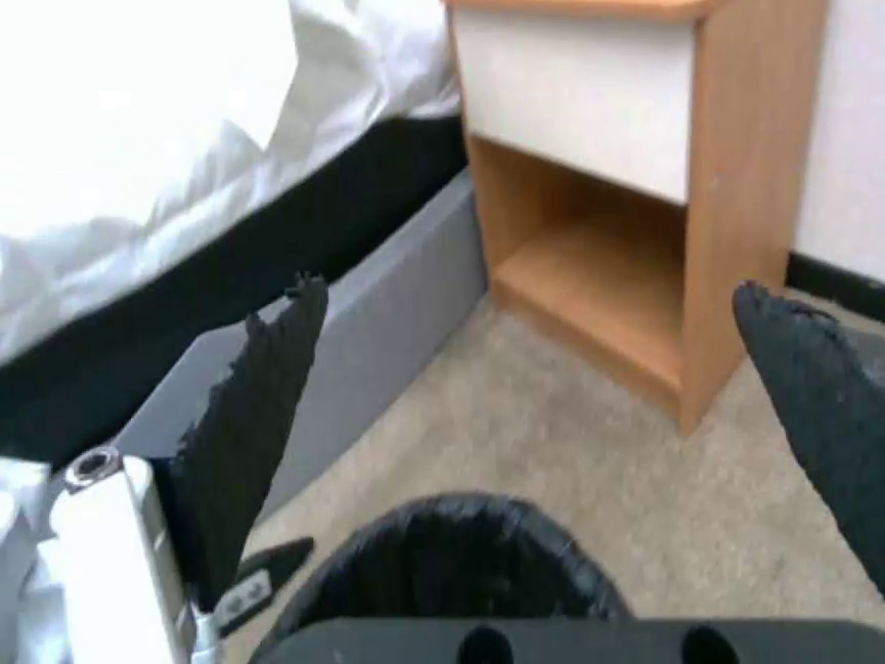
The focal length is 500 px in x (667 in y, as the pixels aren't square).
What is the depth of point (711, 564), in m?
0.578
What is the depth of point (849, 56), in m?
0.662
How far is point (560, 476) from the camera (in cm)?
69.1
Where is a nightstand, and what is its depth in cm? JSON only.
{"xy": [639, 99], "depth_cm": 53.0}
